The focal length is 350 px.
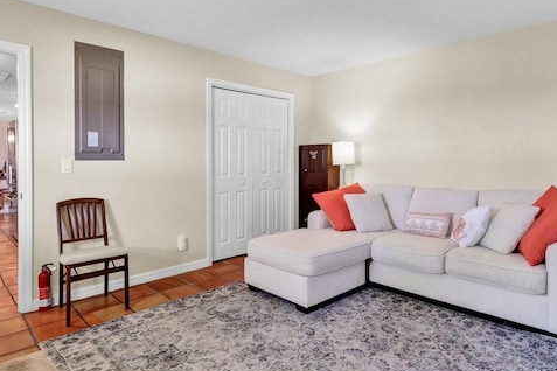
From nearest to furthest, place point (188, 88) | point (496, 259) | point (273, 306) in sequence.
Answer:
point (496, 259), point (273, 306), point (188, 88)

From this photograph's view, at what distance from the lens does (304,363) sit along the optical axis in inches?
82.0

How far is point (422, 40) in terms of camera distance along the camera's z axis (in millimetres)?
3428

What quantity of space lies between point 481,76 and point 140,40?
3.41 metres

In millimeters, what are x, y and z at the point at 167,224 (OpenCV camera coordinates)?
(-1135, 398, 3776)

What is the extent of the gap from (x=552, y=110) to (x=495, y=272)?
1677mm

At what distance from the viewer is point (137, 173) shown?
140 inches

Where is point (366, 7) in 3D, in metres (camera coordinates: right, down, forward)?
(0.72, -1.45, 2.74)

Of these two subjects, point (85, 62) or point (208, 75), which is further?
point (208, 75)

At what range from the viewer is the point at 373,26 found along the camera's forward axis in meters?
3.11

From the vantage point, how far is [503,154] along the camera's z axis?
10.6 ft

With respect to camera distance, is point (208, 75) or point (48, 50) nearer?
point (48, 50)

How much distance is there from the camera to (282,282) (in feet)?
9.55

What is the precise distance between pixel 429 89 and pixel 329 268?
92.6 inches

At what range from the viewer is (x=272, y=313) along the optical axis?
279 cm

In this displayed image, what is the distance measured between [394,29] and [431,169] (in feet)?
5.13

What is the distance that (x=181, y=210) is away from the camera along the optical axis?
388 centimetres

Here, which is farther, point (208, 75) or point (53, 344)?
point (208, 75)

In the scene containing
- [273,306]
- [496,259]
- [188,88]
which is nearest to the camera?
[496,259]

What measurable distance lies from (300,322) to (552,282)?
1718mm

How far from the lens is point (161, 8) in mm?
2904

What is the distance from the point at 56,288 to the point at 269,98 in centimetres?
307

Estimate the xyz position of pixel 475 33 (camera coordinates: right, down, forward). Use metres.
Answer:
(1.93, -1.49, 3.19)
